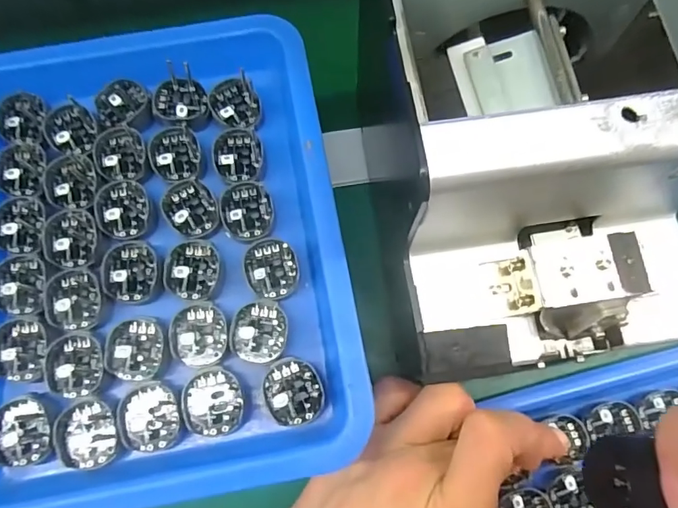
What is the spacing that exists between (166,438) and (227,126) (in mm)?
149

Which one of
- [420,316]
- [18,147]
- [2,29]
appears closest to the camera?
[420,316]

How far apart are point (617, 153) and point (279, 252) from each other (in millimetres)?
140

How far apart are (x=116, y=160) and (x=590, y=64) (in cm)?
24.0

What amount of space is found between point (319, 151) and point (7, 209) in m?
0.150

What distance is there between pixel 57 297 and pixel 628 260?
9.54 inches

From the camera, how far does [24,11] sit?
118.5 cm

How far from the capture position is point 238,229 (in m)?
0.225

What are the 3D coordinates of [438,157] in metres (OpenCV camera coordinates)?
(0.032, -0.031, 0.152)

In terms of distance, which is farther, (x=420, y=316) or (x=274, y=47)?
(x=274, y=47)

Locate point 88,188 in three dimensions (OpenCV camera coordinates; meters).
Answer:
(-0.121, -0.032, 0.229)

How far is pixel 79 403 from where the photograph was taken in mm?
201

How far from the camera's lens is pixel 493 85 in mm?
185

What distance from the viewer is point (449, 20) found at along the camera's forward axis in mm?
198

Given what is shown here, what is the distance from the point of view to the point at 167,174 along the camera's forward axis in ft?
0.761

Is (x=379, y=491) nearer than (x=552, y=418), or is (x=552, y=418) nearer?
(x=379, y=491)

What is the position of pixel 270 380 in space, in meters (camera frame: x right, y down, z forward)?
(-0.029, 0.054, 0.204)

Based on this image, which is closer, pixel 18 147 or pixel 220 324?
pixel 220 324

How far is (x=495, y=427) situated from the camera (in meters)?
0.189

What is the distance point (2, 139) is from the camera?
0.237 m

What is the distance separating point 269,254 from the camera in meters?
0.222

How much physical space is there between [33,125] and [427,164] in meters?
0.207

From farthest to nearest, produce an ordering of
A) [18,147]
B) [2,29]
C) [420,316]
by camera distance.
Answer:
[2,29], [18,147], [420,316]
